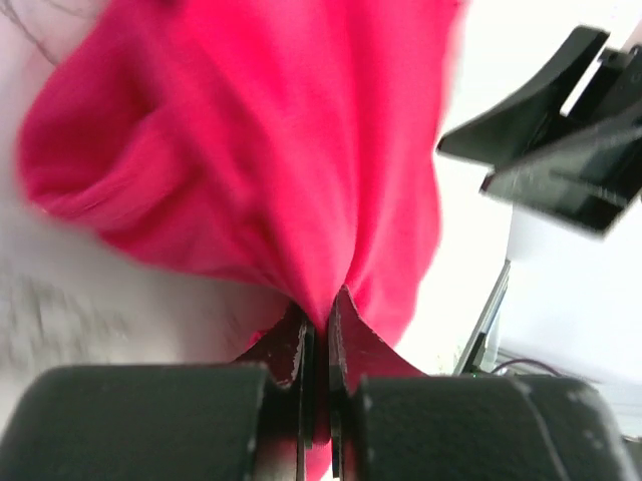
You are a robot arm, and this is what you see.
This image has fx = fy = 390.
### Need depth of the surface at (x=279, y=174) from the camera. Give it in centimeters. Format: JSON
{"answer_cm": 11.7}

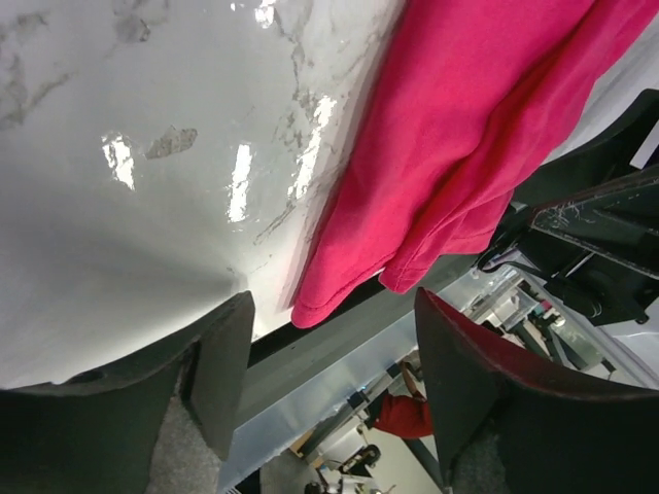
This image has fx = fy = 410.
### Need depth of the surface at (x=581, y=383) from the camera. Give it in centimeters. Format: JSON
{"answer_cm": 6.6}

